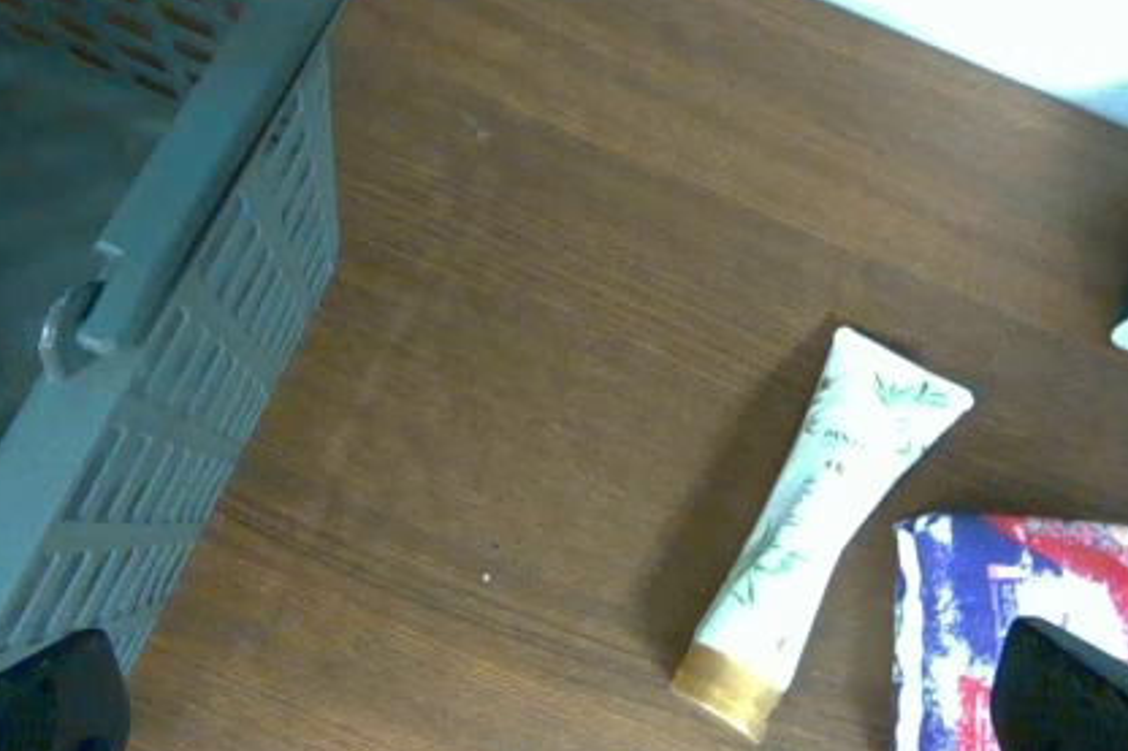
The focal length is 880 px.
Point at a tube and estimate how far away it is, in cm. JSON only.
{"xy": [885, 405], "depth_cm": 45.5}
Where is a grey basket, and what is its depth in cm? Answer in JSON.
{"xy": [12, 52], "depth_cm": 47.1}
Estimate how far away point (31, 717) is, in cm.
8.1
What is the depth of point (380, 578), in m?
0.440
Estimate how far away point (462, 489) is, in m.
0.454
